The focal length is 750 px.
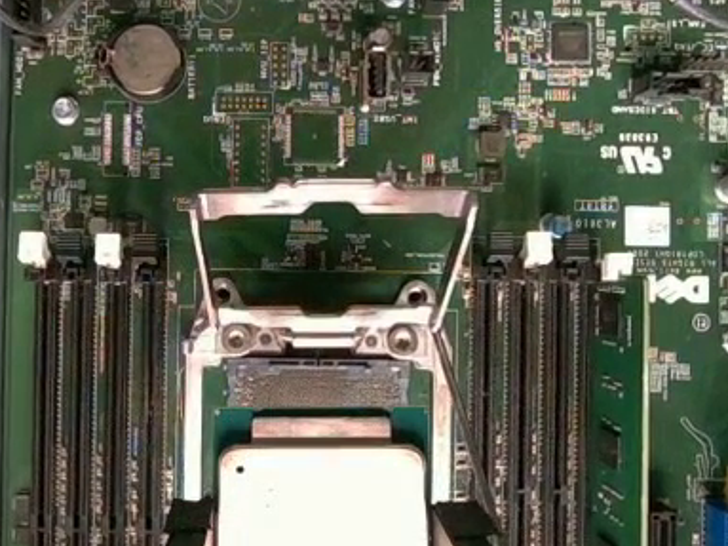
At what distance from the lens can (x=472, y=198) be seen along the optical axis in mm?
159

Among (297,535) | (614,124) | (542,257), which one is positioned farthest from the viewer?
(614,124)

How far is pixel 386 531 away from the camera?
0.487 ft

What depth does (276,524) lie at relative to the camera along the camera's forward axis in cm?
14.8

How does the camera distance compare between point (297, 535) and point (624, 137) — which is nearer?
point (297, 535)

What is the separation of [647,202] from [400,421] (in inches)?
4.42

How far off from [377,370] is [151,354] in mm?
64

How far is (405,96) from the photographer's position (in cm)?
21.9

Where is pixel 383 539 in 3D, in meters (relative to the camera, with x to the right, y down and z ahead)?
(0.003, 0.051, 0.148)

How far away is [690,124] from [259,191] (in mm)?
127

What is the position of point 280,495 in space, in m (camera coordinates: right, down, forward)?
(-0.017, 0.043, 0.148)

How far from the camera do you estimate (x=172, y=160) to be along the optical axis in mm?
212

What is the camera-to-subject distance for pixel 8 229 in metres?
0.21

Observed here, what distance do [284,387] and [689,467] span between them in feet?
0.44

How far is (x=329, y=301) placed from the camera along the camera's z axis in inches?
8.56

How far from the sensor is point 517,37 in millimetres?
222

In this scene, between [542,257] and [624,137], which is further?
[624,137]

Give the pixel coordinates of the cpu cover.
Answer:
[331,202]
